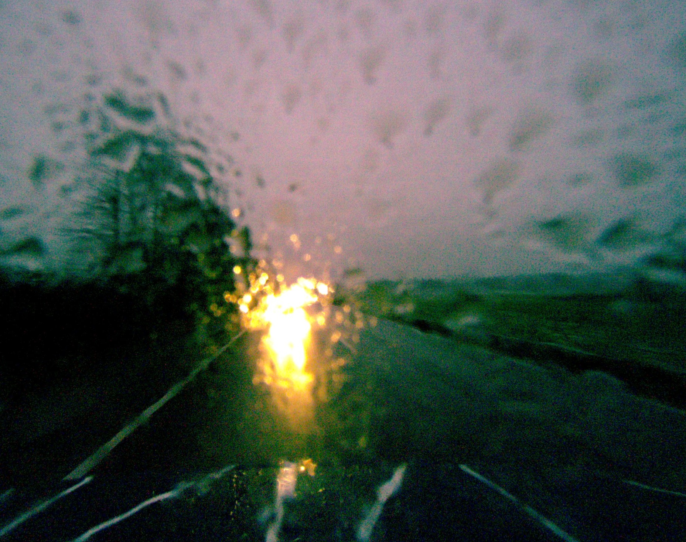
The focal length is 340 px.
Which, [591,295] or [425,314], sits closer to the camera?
[425,314]

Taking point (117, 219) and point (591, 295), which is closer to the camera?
point (117, 219)

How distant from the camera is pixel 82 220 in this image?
20301 mm

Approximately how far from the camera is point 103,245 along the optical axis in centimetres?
2181

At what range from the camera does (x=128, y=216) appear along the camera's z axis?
23.0 meters

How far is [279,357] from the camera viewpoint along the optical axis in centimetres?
825

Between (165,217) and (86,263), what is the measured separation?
8.52 m

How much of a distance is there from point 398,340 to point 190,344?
7357 millimetres

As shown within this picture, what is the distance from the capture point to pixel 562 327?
81.5 ft

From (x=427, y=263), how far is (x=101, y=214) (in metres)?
24.3

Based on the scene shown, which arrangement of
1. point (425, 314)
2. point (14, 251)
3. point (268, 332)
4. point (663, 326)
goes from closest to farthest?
1. point (14, 251)
2. point (268, 332)
3. point (663, 326)
4. point (425, 314)

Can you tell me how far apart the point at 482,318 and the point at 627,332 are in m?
9.73

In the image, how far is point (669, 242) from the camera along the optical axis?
71.6m

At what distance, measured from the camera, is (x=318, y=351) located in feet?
29.7

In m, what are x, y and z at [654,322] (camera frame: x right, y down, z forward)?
(22.03, 3.91, 28.00)

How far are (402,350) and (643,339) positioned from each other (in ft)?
53.7

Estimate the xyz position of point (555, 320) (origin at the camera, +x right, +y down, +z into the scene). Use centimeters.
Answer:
(1634, 402, 2923)

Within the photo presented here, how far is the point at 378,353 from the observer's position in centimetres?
908

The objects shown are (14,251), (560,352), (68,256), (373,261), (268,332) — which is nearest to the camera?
(373,261)

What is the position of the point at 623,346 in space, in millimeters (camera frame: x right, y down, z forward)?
(12220, 3430, 16943)

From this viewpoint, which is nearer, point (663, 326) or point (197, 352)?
point (197, 352)

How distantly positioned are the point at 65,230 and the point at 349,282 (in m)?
26.6

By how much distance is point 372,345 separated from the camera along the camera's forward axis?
10334 mm
